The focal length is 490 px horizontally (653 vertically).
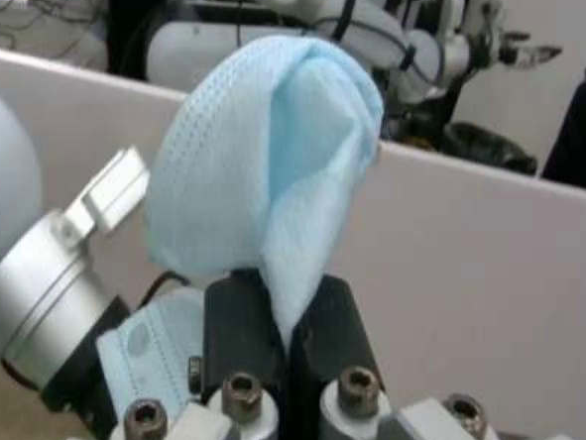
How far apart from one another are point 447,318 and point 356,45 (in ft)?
1.396

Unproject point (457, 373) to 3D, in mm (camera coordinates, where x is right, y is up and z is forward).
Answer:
(314, -224, 975)

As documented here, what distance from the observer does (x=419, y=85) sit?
1.066m

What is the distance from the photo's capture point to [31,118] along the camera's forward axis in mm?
667

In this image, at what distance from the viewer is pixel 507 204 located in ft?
2.809

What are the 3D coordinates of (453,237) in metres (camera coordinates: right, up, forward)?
(0.265, -0.024, 0.862)

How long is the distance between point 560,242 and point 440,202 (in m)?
0.229

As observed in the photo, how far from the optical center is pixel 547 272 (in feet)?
3.015

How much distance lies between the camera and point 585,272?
3.052ft

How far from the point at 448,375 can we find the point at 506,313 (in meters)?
0.134

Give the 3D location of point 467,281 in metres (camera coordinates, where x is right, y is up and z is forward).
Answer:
(0.302, -0.084, 0.901)

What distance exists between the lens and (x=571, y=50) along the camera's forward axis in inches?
65.88

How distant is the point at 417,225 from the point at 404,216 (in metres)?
0.029

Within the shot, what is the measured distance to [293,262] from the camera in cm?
11.5

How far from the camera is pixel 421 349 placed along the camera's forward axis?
37.11 inches

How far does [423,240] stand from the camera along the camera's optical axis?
85.7 centimetres

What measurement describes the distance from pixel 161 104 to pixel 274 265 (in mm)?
627

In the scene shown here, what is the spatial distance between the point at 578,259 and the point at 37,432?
95.0 cm
